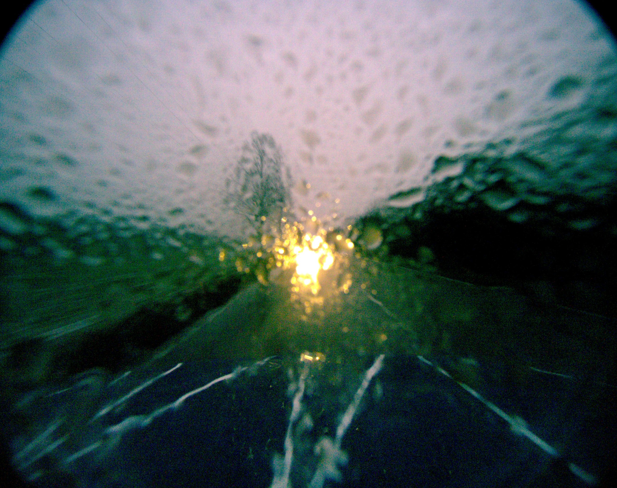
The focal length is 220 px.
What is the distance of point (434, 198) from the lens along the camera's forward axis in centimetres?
2406

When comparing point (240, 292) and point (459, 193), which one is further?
point (459, 193)

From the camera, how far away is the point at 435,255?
19946 mm

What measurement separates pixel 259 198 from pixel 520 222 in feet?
64.7

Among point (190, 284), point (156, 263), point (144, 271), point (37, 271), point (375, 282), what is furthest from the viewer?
point (156, 263)

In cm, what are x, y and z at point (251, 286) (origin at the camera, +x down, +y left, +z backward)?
(168, 246, -912)

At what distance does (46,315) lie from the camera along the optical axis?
10105mm

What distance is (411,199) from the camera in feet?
95.7

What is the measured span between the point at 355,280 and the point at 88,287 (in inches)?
790

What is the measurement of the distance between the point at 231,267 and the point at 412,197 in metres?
25.6

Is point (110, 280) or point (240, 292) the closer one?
point (240, 292)

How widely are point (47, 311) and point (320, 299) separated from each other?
16.4 meters

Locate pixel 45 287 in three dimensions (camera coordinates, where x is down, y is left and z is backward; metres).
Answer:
(3.21, 20.72, -16.99)

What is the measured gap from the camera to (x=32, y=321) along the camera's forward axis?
9.38m

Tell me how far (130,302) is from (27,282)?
18.1 meters

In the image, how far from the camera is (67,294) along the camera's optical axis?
1440cm

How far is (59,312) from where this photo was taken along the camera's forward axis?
1055cm

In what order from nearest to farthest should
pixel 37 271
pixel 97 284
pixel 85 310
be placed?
pixel 85 310, pixel 97 284, pixel 37 271

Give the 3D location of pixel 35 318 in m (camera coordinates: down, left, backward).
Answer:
(3.22, 12.29, -9.72)

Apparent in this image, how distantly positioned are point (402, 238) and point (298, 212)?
63.2ft

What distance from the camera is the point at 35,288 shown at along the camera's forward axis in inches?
654

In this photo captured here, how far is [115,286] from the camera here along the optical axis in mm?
16771
